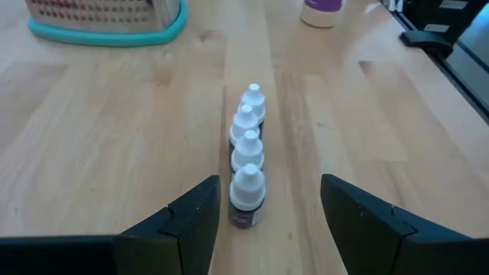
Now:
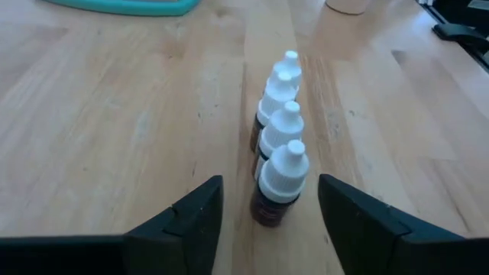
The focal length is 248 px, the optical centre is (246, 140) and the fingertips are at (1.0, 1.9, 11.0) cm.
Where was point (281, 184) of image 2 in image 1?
[244, 196]
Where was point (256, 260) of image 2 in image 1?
[233, 256]
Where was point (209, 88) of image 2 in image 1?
[193, 111]
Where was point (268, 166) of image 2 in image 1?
[233, 183]
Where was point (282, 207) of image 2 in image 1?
[248, 213]
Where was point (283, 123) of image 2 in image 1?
[245, 147]
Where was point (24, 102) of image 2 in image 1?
[37, 136]
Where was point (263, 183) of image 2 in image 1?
[231, 196]
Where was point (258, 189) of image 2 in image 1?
[229, 200]
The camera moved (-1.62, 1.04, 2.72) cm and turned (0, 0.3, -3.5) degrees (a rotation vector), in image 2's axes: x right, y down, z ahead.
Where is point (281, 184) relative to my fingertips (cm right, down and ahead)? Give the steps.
Same point in image 1: (244, 196)
Lens distortion: small
Corrected for the turn = (244, 196) rotated by (0, -0.3, 3.5) degrees = (239, 196)
Disparity in x = 239 − 281 = -42 px
Pixels from centre = 239 − 246 = -7 px
Depth = (focal length × move right − pixels from centre × move ahead) ÷ disparity = (248 × (-1.62) − (-7) × 2.72) ÷ (-42) = (-401.76 − (-19.04)) ÷ (-42) = -382.72 ÷ (-42) = 9.1 cm
Right of the camera = (x − centre x) × depth ÷ focal length = (281 − 246) × 9.1 ÷ 248 = 1.3 cm
Down from the camera = (y − centre y) × depth ÷ focal length = (184 − 140) × 9.1 ÷ 248 = 1.6 cm
Offset = (right, down, depth) − fingertips = (1.3, 1.6, 9.1) − (1.0, 1.9, 11.0) = (0.3, -0.3, -1.9) cm
Between the fingers? yes
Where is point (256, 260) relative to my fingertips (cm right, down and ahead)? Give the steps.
Same point in image 1: (233, 256)
Lens distortion: small
Corrected for the turn = (233, 256) rotated by (0, -0.3, 3.5) degrees = (225, 255)
Disparity in x = 225 − 256 = -31 px
Pixels from centre = 225 − 246 = -21 px
Depth = (focal length × move right − pixels from centre × move ahead) ÷ disparity = (248 × (-1.62) − (-21) × 2.72) ÷ (-31) = (-401.76 − (-57.12)) ÷ (-31) = -344.64 ÷ (-31) = 11.1 cm
Right of the camera = (x − centre x) × depth ÷ focal length = (256 − 246) × 11.1 ÷ 248 = 0.4 cm
Down from the camera = (y − centre y) × depth ÷ focal length = (260 − 140) × 11.1 ÷ 248 = 5.4 cm
Offset = (right, down, depth) − fingertips = (0.4, 5.4, 11.1) − (1.0, 1.9, 11.0) = (-0.6, 3.5, 0.1) cm
Between the fingers? no
